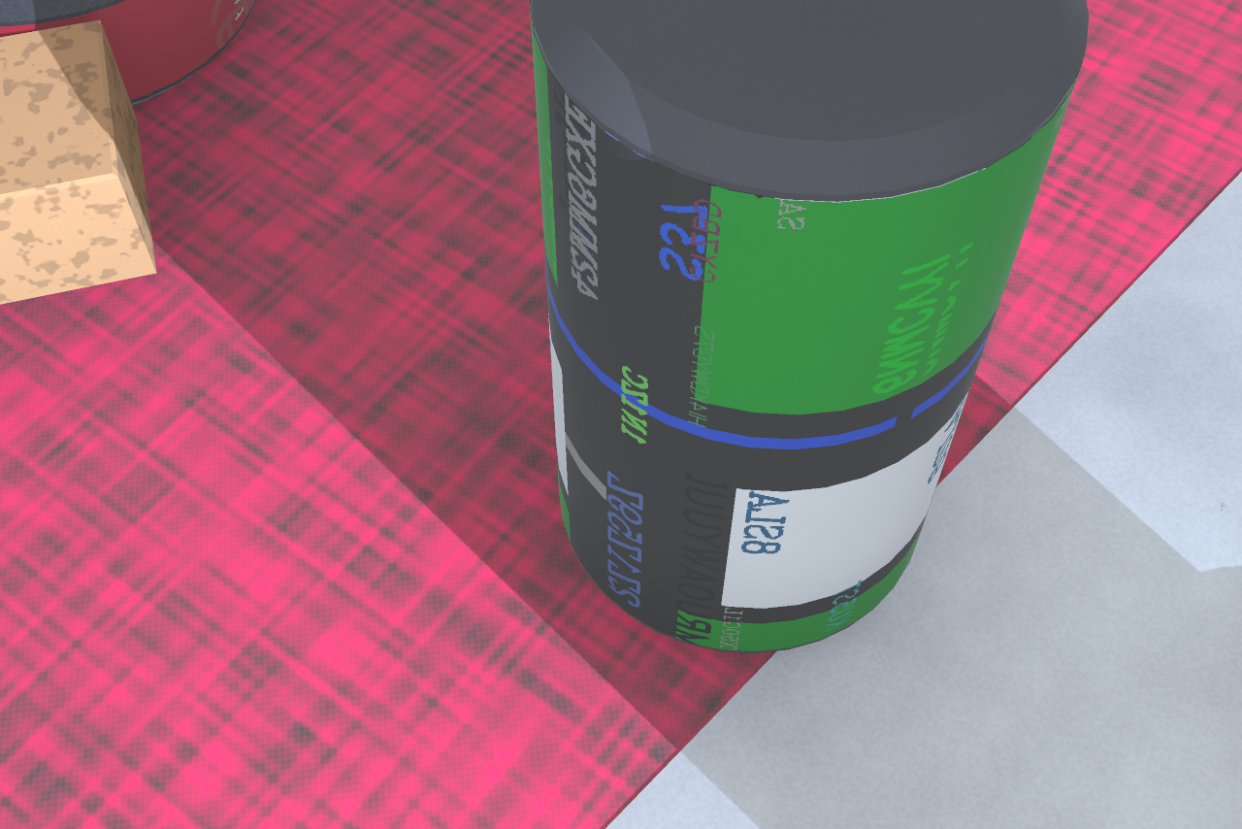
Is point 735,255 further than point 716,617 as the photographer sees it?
No

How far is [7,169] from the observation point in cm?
28.0

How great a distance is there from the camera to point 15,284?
296mm

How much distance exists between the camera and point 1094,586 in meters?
0.27

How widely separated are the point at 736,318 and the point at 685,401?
0.068ft

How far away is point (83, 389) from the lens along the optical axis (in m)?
0.29

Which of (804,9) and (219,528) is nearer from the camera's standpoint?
(804,9)

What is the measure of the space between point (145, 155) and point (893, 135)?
8.41 inches

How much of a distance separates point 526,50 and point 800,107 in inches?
7.61

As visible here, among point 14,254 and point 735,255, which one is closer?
point 735,255

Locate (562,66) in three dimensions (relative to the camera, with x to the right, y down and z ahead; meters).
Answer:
(-0.007, -0.039, 0.168)

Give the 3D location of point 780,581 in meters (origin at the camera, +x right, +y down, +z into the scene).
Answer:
(0.025, 0.026, 0.231)

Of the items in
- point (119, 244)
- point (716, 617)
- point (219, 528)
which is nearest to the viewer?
point (716, 617)

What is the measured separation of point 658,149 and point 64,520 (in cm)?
16.1

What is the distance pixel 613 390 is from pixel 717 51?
56 mm

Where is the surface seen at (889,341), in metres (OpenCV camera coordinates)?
(0.033, -0.009, 0.183)

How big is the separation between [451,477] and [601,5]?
0.415 ft

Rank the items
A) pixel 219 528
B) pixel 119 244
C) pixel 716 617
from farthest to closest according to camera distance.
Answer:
pixel 119 244 → pixel 219 528 → pixel 716 617

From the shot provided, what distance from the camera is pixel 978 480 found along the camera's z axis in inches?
10.90

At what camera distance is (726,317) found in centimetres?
17.8

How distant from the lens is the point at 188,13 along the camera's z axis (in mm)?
320

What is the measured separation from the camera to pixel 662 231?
171 mm

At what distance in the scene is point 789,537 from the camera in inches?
8.65
